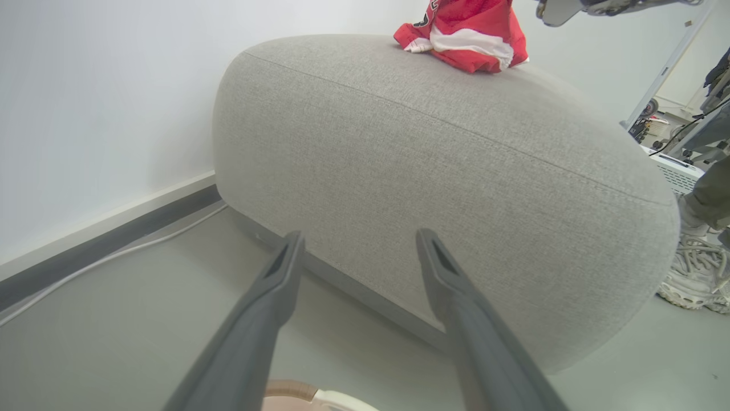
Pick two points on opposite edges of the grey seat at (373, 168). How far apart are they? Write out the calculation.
Real size ≈ 50.9 cm
Edges: (212, 117), (669, 262)
Size in the image = √((669 - 212)² + (262 - 117)²) = 479 px
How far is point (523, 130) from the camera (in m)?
0.25
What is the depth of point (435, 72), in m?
0.30
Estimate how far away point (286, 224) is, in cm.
37.0
